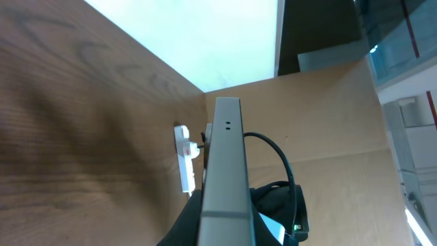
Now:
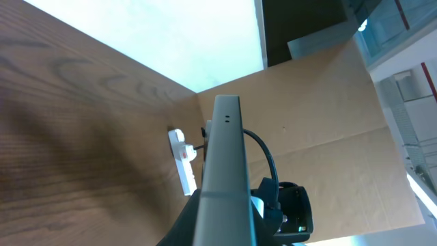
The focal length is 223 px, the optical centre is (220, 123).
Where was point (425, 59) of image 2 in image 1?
[431, 88]
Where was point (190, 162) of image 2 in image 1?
[192, 159]
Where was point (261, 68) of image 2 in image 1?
[271, 76]
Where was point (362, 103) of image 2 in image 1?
[367, 123]
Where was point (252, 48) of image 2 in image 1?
[266, 55]
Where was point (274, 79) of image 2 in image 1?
[282, 89]
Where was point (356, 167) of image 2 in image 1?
[353, 186]
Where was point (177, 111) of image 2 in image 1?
[184, 108]
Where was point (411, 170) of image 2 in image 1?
[404, 196]
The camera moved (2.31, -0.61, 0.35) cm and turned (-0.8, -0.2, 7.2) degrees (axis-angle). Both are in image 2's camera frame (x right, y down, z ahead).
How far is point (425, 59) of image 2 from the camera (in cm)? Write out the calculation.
Match in image 1: (431, 88)
Lens distortion: small
With the camera's turn undone = (431, 88) rotated by (0.8, 0.2, -7.2) degrees = (427, 58)
Shift in x = 427 - 425 = 2 px, too small to triangulate
Depth by eye ≈ 237.6 cm
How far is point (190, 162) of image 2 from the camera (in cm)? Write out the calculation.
Match in image 1: (192, 159)
Lens distortion: small
With the camera's turn undone = (192, 159) rotated by (0.8, 0.2, -7.2) degrees = (197, 159)
Shift in x = 197 - 190 = 7 px, too small to triangulate
Depth by eye ≈ 80.5 cm
